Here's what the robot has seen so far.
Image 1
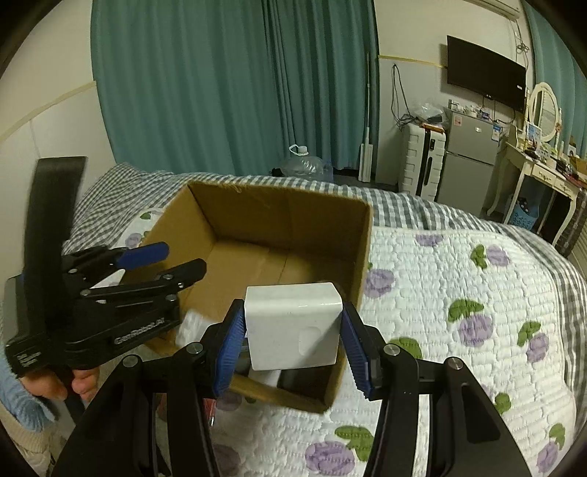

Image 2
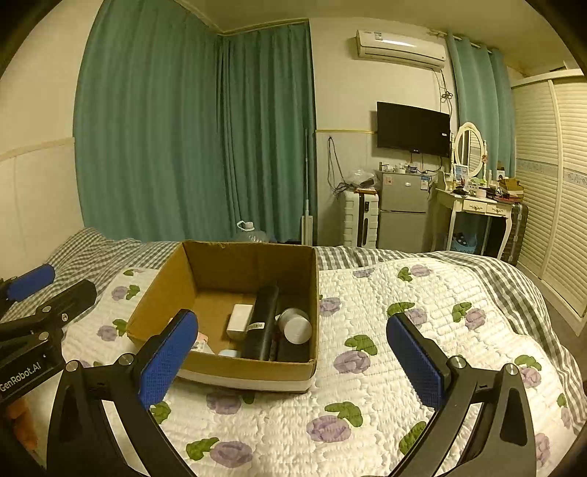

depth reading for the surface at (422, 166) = 173.5 cm
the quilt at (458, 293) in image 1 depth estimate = 21.7 cm
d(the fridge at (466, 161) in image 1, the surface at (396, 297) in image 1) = 150.1 cm
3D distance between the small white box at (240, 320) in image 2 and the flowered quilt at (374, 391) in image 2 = 21.0 cm
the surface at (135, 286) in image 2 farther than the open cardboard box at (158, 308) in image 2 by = 12.6 cm
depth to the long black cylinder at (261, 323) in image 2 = 28.4 cm
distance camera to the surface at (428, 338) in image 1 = 19.8 cm
